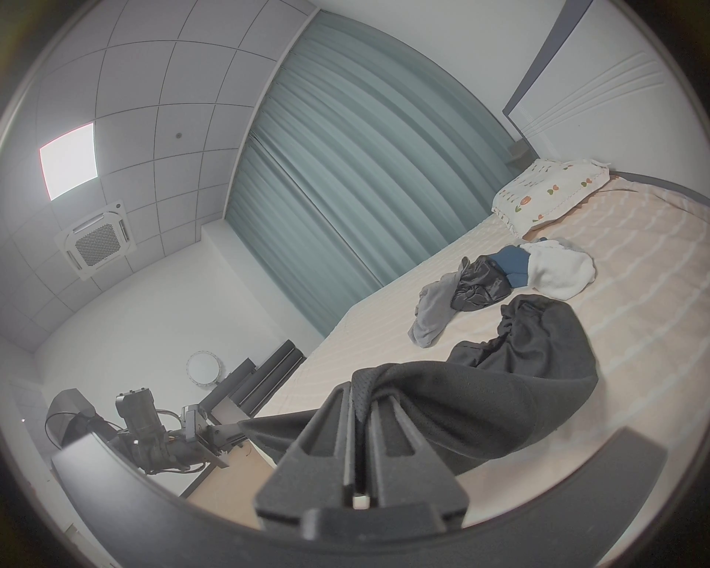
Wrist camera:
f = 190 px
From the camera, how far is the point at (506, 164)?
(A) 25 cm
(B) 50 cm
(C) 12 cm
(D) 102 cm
D

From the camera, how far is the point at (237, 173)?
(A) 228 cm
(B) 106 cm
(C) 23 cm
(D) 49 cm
A

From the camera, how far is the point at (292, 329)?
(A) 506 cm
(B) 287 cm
B

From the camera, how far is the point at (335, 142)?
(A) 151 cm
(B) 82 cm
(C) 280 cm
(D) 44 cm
A

